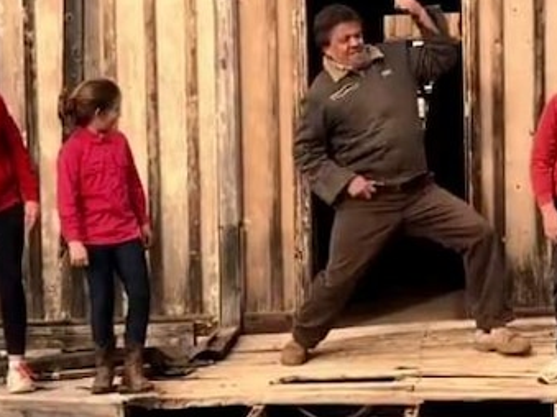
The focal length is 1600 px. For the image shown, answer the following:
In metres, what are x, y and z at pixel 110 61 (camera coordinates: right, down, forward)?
(-0.99, -0.87, 9.58)

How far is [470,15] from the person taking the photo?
920cm

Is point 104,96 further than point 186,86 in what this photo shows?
No

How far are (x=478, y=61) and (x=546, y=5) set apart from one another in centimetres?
50

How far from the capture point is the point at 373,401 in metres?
7.51

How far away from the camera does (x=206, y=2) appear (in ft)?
30.9

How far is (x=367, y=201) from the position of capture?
833 cm

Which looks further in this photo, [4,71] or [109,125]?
[4,71]

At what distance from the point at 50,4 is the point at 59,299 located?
1.76 meters

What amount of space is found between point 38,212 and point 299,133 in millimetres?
1524

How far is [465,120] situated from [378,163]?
3.83ft

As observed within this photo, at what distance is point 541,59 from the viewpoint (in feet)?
30.1

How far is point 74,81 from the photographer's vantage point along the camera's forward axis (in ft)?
31.3

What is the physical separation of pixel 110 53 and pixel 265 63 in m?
0.94

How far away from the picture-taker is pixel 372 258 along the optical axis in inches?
330

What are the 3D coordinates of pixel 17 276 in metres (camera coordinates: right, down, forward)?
(-1.29, 0.34, 8.07)

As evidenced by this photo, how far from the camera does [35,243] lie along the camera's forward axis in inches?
385

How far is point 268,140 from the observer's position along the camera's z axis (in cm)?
939

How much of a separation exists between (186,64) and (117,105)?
5.39ft

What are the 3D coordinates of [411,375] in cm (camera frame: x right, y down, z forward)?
(66, 82, 789)
